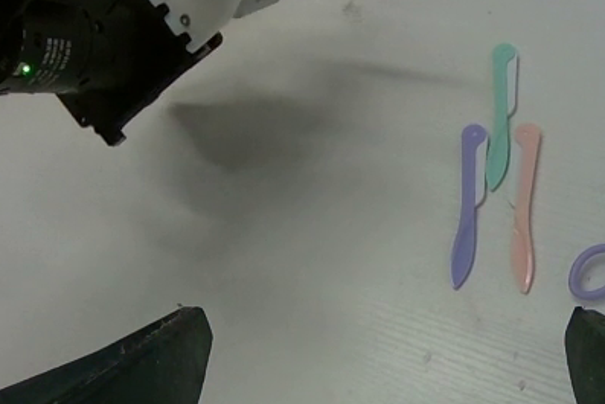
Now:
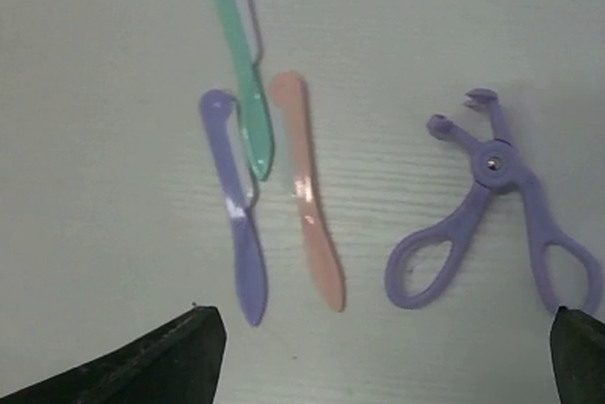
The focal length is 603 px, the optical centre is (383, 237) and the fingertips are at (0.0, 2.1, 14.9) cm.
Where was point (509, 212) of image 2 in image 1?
out of view
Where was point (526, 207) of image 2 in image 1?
out of view
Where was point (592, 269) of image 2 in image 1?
out of view
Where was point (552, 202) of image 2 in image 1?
out of view
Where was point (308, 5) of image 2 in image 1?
[558, 86]
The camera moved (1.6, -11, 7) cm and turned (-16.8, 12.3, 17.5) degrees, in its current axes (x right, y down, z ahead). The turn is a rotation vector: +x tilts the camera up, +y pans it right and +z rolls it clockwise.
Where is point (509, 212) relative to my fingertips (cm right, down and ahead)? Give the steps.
In image 1: out of view, so can't triangulate
Estimated depth ≈ 24.4 cm
Right of the camera = (x - centre x) × depth / focal length = (509 - 383) × 24.4 / 603 = 5.1 cm
Down from the camera = (y - centre y) × depth / focal length = (212 - 237) × 24.4 / 603 = -1.0 cm
From the fingertips = (right, down, depth) - fingertips = (5.1, -1.0, 24.4) - (0.0, 2.1, 14.9) = (5.1, -3.1, 9.5) cm
Between the fingers? no
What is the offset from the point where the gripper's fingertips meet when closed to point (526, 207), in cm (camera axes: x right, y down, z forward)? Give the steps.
In image 1: out of view, so can't triangulate
Estimated depth ≈ 23.7 cm
Right of the camera = (x - centre x) × depth / focal length = (526 - 383) × 23.7 / 603 = 5.6 cm
Down from the camera = (y - centre y) × depth / focal length = (207 - 237) × 23.7 / 603 = -1.2 cm
From the fingertips = (right, down, depth) - fingertips = (5.6, -1.2, 23.7) - (0.0, 2.1, 14.9) = (5.6, -3.3, 8.8) cm
Between the fingers? no
